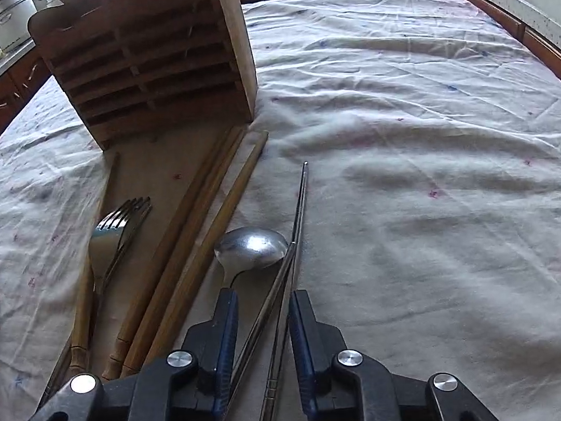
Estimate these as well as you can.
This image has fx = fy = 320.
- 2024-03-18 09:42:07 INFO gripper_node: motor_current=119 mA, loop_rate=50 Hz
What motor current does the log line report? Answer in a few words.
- 119 mA
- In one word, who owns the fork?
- Unknown
- Grasp planning: width of the metal spoon at <254, 246>? Measure in cm.
- Somewhere near 3.2 centimeters.
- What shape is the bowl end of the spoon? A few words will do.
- Rounded oval
- What depth would a depth sensor at the camera report for the metal spoon at <254, 246>? Measure in cm.
- I'd say 14.9 centimeters.
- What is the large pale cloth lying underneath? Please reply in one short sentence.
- The cloth is under the utensils and the slatted wooden object.
